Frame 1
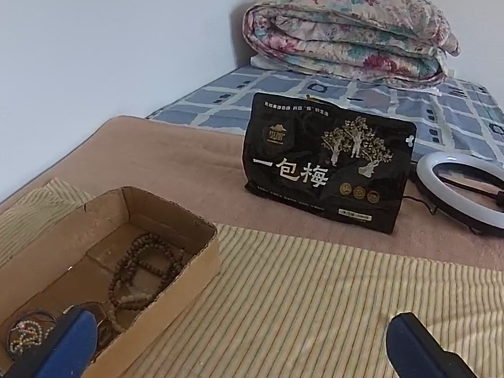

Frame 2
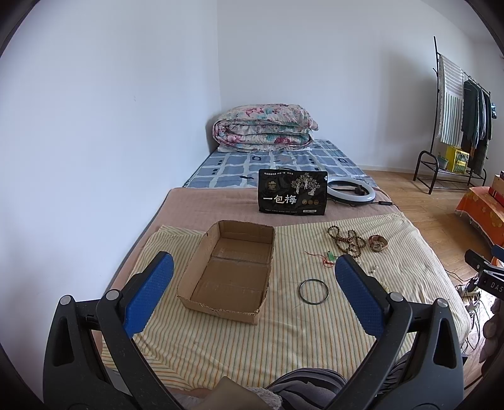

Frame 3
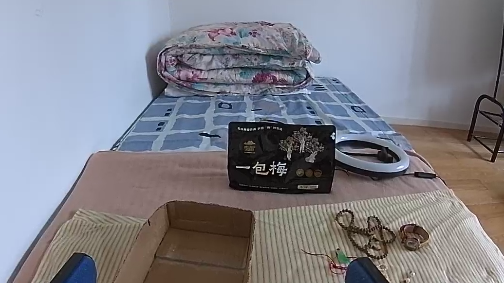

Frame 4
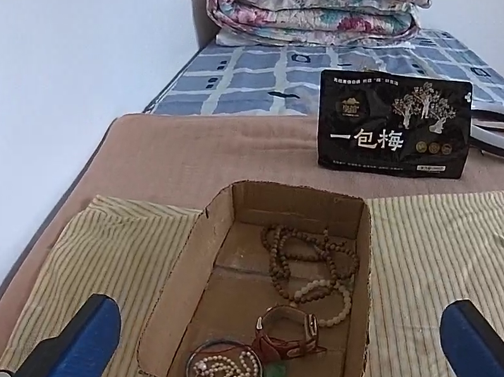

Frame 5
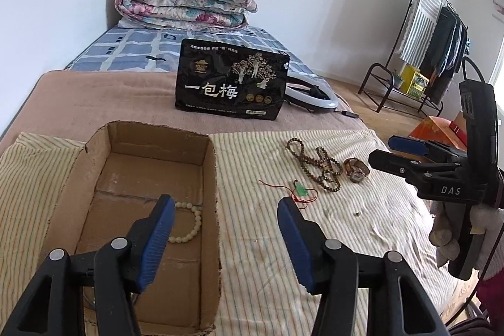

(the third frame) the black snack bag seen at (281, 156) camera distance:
0.63 m.
